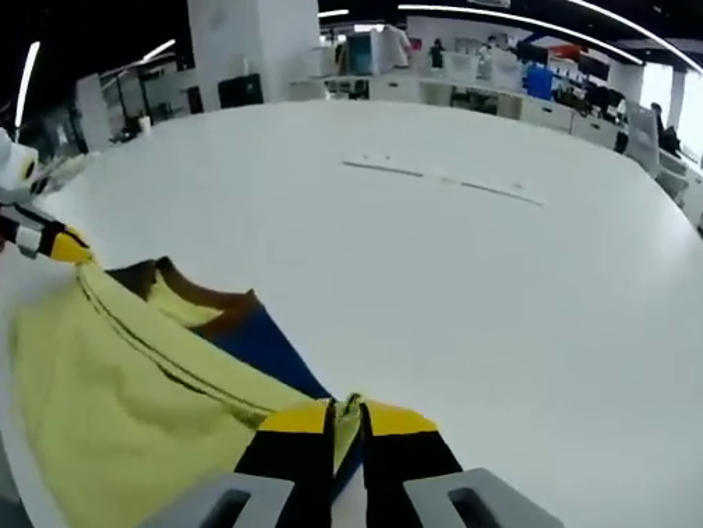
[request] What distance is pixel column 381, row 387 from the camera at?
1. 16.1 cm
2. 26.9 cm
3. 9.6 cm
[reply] 1. 16.1 cm
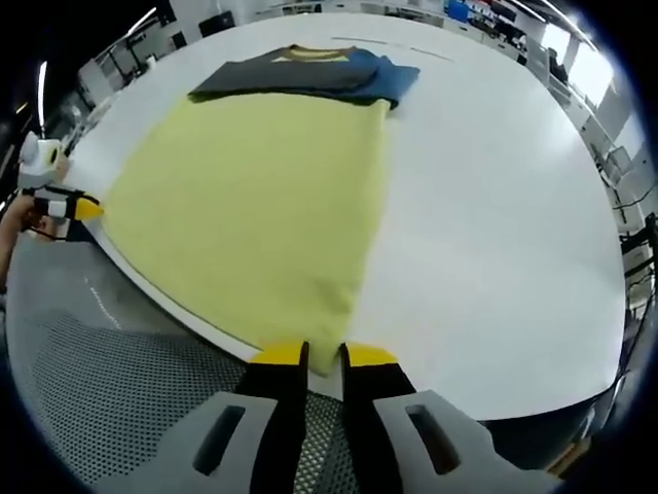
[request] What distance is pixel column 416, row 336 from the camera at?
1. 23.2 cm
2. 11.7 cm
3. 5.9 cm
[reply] 2. 11.7 cm
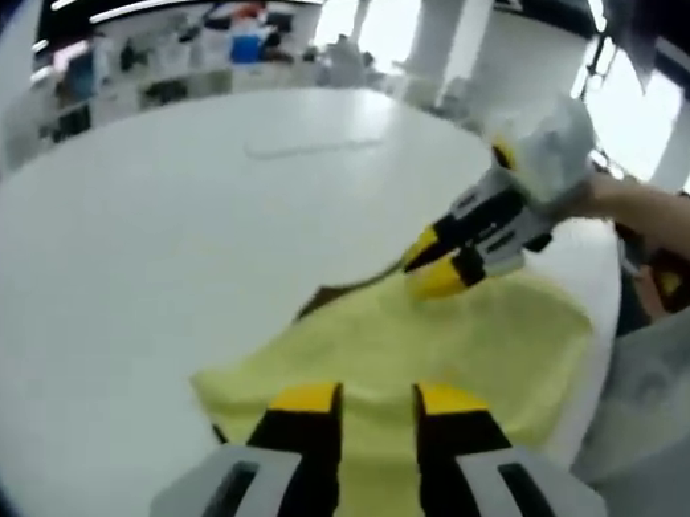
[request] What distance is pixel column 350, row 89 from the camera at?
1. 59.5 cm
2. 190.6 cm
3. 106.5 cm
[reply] 3. 106.5 cm
